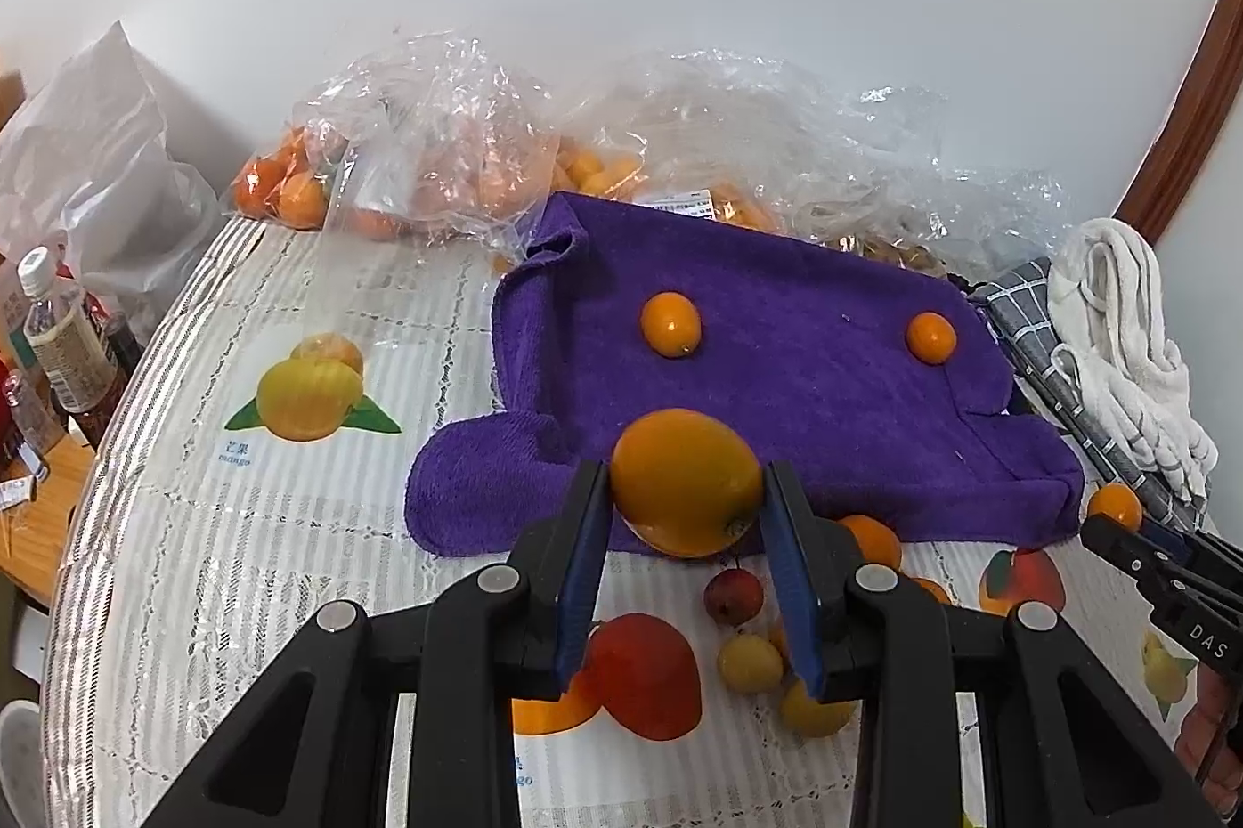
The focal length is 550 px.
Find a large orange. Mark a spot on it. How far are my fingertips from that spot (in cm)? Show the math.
Where the fingertips would meet: at (686, 479), depth ≈ 13.1 cm
Large orange: at (686, 483), depth ≈ 10.5 cm
Forward = object depth - fingertip depth = 10.5 - 13.1 = -2.6 cm
Right of the fingertips ≈ 0.0 cm
Down from the fingertips ≈ -0.6 cm
Straight-line distance = √(forward² + right² + down²) = √((-2.6)² + 0.0² + (-0.6)²) = 2.7 cm
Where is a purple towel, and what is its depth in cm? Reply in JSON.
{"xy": [805, 362], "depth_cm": 33.6}
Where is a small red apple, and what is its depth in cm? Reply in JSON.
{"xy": [735, 591], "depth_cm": 19.4}
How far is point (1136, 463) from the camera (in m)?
0.339
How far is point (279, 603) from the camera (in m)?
0.143
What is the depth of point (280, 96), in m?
0.339
